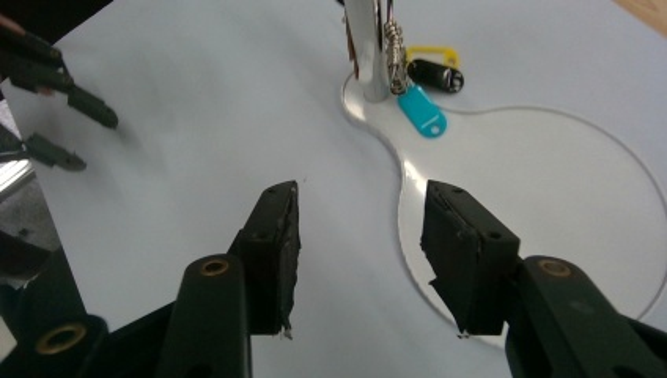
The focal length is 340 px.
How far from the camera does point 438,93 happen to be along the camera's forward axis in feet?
0.913

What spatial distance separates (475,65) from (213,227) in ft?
0.846

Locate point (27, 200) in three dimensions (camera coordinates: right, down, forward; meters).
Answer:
(-1.072, 0.043, 1.192)

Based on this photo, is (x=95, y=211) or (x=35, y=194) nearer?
(x=95, y=211)

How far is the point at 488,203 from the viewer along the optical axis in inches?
9.43

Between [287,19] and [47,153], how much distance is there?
9.11 inches

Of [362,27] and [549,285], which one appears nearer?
[549,285]

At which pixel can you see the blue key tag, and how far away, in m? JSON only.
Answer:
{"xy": [423, 111], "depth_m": 0.265}

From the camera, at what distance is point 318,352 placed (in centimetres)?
24.9

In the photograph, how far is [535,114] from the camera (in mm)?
249

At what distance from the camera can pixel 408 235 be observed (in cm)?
24.4

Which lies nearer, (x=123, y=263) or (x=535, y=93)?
(x=535, y=93)

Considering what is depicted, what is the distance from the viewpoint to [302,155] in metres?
0.291

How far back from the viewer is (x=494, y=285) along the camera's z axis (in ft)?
0.241

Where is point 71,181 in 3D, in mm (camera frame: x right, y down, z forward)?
(-260, -7, 338)

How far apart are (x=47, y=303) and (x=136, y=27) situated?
33.1 cm

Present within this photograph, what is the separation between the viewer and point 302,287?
263mm

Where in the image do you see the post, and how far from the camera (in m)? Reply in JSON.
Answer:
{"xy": [365, 41], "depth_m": 0.209}

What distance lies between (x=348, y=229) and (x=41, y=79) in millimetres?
266
